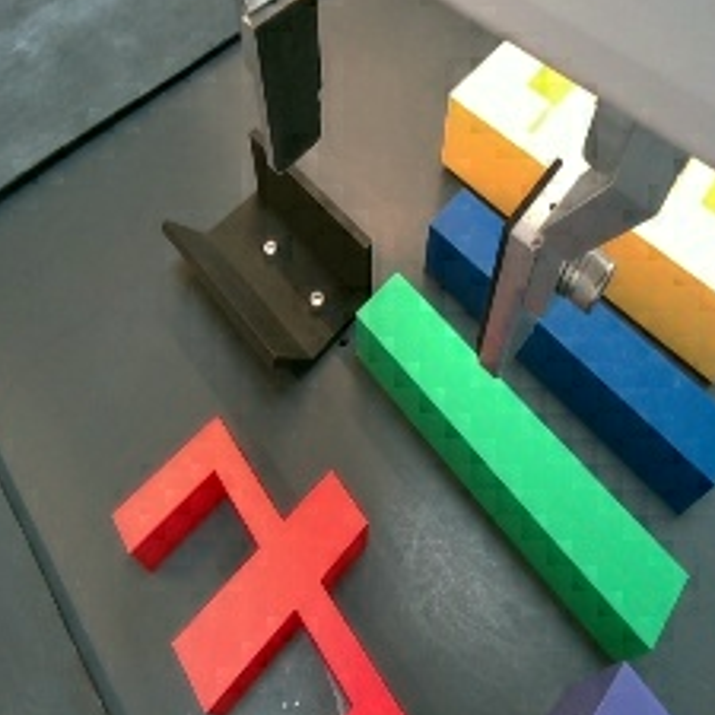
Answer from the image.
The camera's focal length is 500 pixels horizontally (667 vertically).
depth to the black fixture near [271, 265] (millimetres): 360
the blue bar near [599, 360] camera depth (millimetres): 290
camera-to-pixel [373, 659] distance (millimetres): 262
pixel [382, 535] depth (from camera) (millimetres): 288
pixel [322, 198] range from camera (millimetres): 329
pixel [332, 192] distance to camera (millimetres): 398
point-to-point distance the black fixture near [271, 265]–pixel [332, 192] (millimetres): 75
